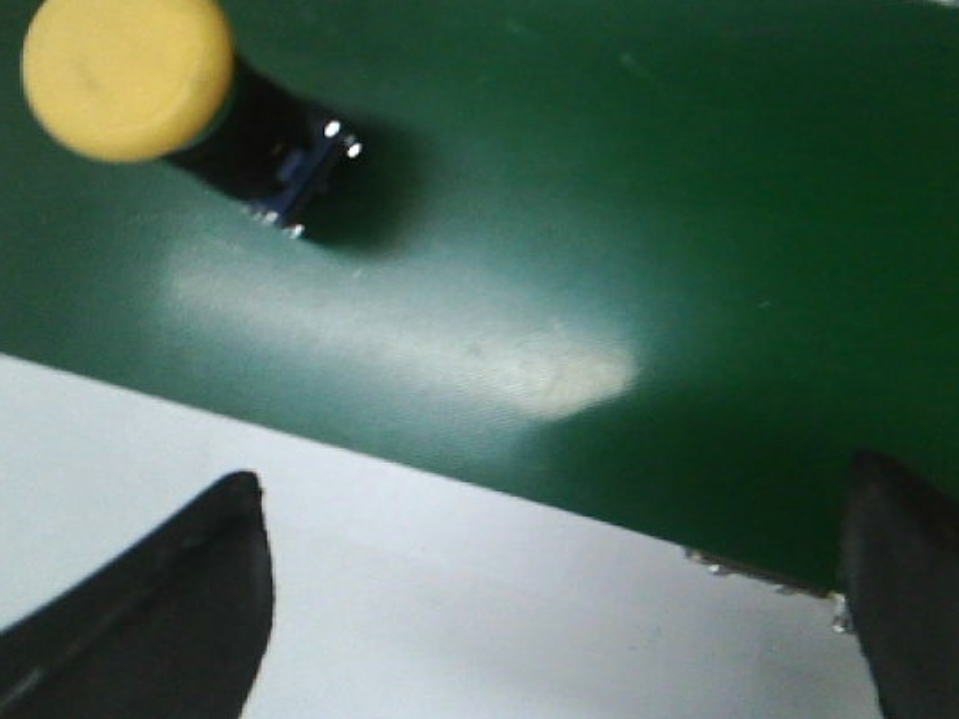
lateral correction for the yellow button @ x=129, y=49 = left
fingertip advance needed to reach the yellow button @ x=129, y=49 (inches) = 2.1
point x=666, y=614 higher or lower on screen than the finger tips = lower
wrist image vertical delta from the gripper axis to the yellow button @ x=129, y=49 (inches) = up by 2.2
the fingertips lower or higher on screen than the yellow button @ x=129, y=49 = lower
